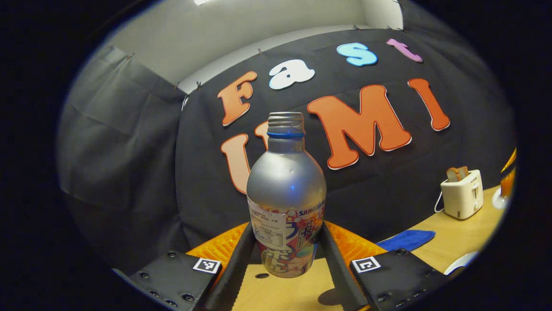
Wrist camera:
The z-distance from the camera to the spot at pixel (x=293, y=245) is 10.1 cm.
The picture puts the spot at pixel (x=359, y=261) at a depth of 6.0 cm.
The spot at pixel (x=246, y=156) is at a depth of 63.3 cm.
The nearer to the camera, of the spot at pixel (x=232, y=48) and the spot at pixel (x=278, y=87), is the spot at pixel (x=278, y=87).
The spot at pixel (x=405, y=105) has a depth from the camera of 43.2 cm.
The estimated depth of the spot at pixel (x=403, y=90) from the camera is 43.6 cm.
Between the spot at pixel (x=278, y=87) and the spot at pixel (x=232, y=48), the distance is 138.7 cm.
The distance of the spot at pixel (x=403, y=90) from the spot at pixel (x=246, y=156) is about 77.9 cm.
